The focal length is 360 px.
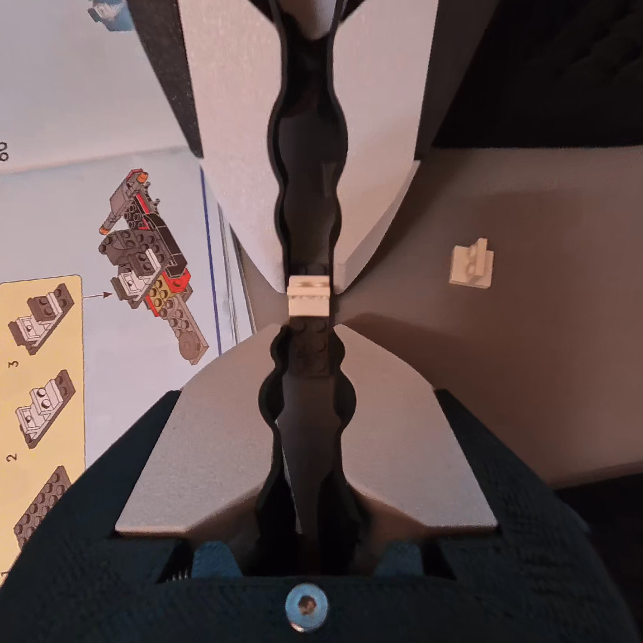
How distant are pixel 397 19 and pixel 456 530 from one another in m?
0.121

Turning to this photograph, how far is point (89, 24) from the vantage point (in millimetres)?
197

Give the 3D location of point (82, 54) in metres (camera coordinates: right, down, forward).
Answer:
(-0.119, -0.130, 0.191)

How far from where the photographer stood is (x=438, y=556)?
57 millimetres

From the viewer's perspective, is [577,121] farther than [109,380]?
Yes

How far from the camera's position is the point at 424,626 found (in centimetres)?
4.4

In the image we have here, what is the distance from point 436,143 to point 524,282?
0.244ft

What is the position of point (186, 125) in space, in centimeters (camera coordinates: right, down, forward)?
(-4.1, -5.8, 11.6)

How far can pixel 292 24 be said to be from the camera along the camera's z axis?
12.1cm

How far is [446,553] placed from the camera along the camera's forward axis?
5.6 cm

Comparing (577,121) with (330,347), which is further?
(577,121)

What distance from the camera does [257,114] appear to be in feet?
0.373

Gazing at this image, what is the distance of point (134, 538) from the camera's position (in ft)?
0.189

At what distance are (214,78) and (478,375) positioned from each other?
0.134m

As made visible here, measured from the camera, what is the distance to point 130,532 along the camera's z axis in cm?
5.8

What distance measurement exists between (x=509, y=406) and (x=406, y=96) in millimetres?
113

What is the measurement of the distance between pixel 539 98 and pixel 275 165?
0.399 ft

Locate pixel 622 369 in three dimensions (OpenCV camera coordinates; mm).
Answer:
(119, 20, 146)

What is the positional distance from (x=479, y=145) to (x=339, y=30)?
0.098 meters

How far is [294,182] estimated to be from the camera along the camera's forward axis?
0.563ft
